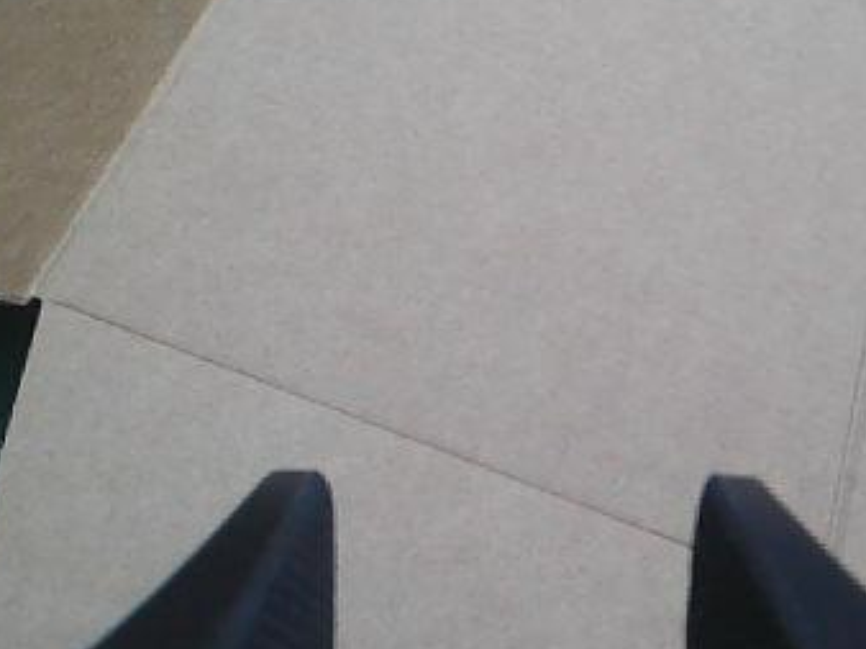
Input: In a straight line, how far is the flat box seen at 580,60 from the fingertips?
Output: 10.0 inches
